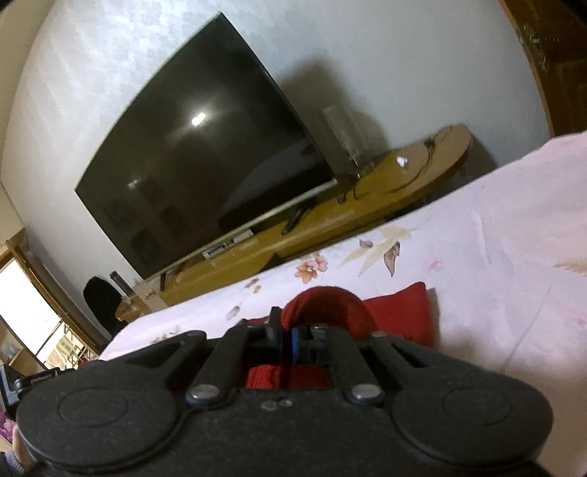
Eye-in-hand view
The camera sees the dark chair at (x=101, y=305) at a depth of 201 cm.
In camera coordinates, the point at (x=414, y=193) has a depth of 65 cm.
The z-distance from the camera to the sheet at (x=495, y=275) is 22 cm.
